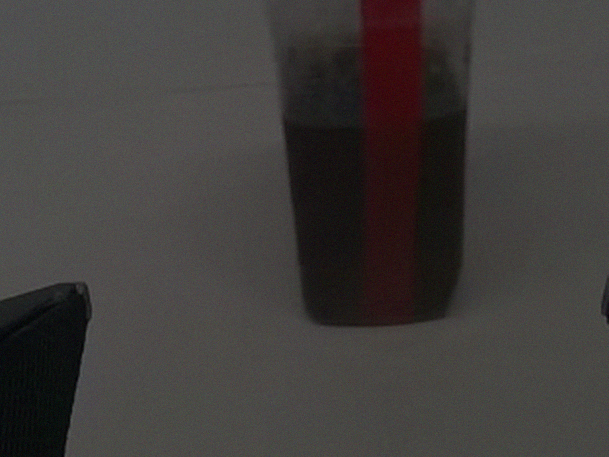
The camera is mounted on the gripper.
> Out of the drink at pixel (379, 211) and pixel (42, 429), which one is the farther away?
the drink at pixel (379, 211)
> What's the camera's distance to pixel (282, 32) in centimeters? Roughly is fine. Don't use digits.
sixteen centimetres
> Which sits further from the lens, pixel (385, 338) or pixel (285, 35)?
pixel (385, 338)
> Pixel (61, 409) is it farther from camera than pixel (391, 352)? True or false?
false
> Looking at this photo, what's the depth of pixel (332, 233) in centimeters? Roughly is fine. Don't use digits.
eighteen centimetres
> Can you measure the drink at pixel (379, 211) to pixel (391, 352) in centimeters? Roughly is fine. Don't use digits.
four centimetres
